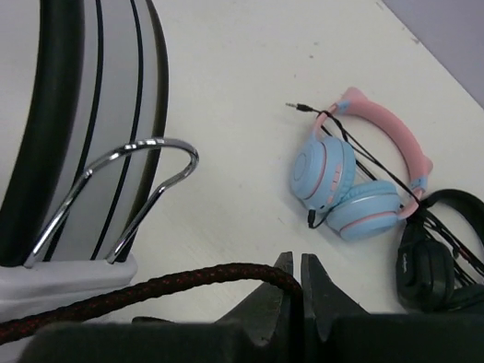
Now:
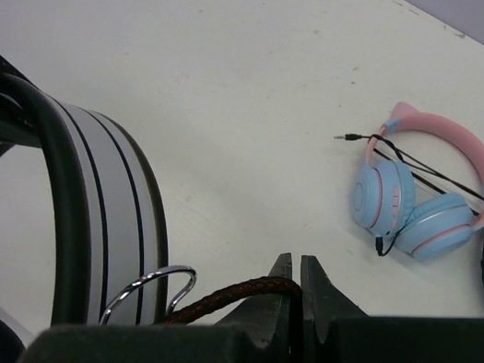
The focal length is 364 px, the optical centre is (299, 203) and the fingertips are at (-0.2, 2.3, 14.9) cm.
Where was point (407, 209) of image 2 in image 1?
[344, 187]
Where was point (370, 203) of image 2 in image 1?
[310, 175]
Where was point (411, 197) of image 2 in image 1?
[351, 177]
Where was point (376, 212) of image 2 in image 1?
[315, 185]
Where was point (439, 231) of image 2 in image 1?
[369, 213]
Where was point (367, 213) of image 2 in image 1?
[306, 184]
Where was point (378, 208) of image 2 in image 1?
[318, 181]
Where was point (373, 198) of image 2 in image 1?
[315, 171]
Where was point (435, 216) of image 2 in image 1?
[368, 199]
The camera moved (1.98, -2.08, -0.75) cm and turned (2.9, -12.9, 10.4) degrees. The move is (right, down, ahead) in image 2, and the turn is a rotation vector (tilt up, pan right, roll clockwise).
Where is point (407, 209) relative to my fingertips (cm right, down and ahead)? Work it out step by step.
Match in image 1: (344, 187)
Lens distortion: small
Corrected for the turn = (344, 187) rotated by (-2.9, 12.9, -10.4) degrees = (428, 189)
Parallax in x = 428 - 407 = 21 px
Pixels from centre = 428 - 299 = 129 px
Depth = (focal length · move right - pixels from centre · move ahead) / parallax = (364 · 1.98 - 129 · (-0.75)) / 21 = (720.72 - (-96.75)) / 21 = 817.47 / 21 = 38.9 cm
Right of the camera = (x - centre x) · depth / focal length = (407 - 299) · 38.9 / 364 = 11.5 cm
Down from the camera = (y - centre y) · depth / focal length = (209 - 203) · 38.9 / 364 = 0.6 cm
From the fingertips = (right, down, depth) - fingertips = (11.5, 0.6, 38.9) - (-0.2, 2.3, 14.9) = (11.7, -1.7, 24.0) cm
Between the fingers? no
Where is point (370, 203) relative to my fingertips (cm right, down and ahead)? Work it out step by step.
Match in image 1: (310, 175)
Lens distortion: small
Corrected for the turn = (310, 175) rotated by (-2.9, 12.9, -10.4) degrees = (390, 184)
Parallax in x = 390 - 370 = 20 px
Pixels from centre = 390 - 299 = 91 px
Depth = (focal length · move right - pixels from centre · move ahead) / parallax = (364 · 1.98 - 91 · (-0.75)) / 20 = (720.72 - (-68.25)) / 20 = 788.97 / 20 = 39.4 cm
Right of the camera = (x - centre x) · depth / focal length = (370 - 299) · 39.4 / 364 = 7.7 cm
Down from the camera = (y - centre y) · depth / focal length = (203 - 203) · 39.4 / 364 = 0.0 cm
From the fingertips = (right, down, depth) - fingertips = (7.7, 0.0, 39.4) - (-0.2, 2.3, 14.9) = (7.9, -2.3, 24.5) cm
Between the fingers? no
